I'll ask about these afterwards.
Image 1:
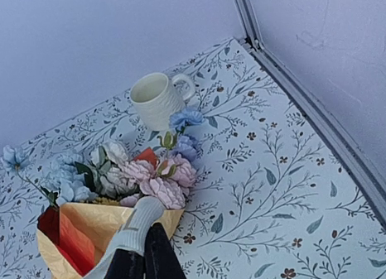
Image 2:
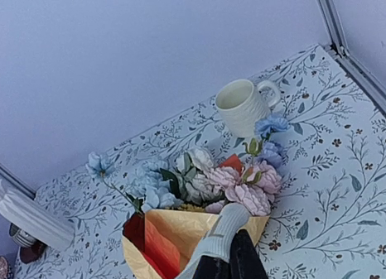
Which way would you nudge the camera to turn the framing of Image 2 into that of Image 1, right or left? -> Right.
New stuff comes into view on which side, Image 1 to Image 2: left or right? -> Left.
